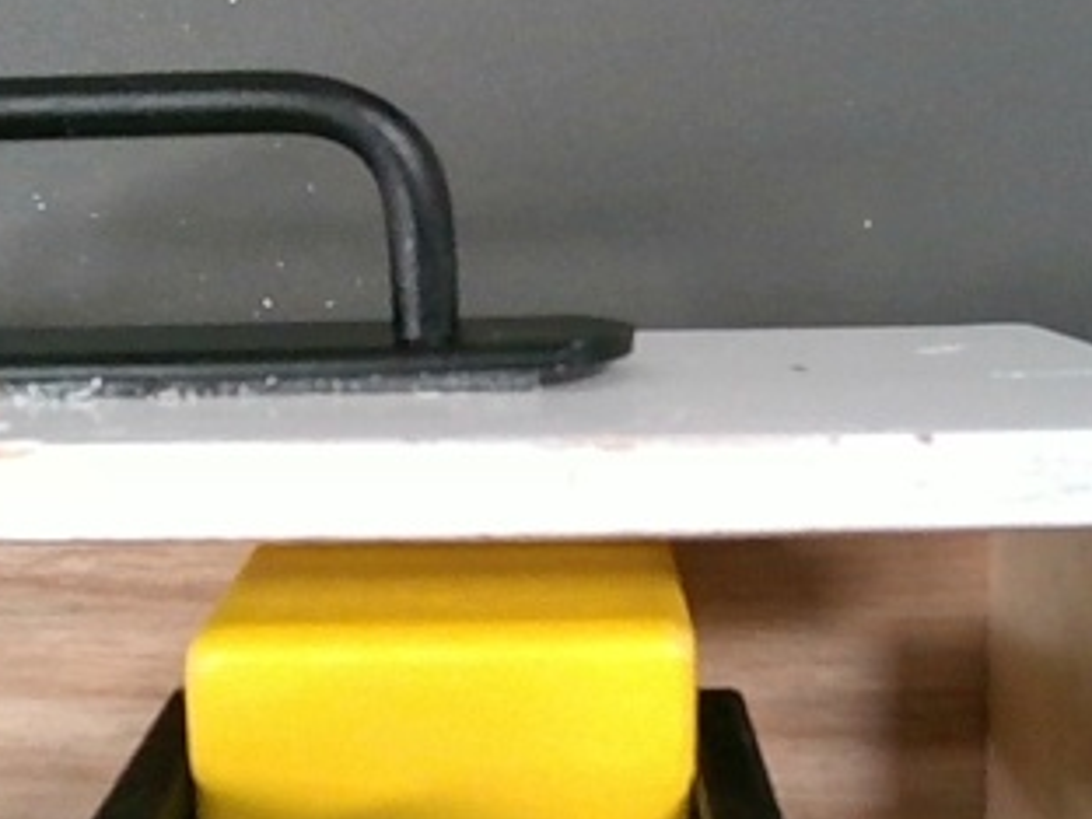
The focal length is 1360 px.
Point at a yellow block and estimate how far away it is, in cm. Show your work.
Position in the image: (442, 733)
Edge pixels: (201, 815), (684, 815)
Size in pixels = 684 - 201 = 483 px
Actual size ≈ 4.6 cm
Depth = focal length * actual size / size in pixels = 1360 * 4.6 / 483 = 13.0 cm
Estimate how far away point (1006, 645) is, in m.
0.183
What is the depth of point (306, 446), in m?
0.118
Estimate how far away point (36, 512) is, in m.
0.115
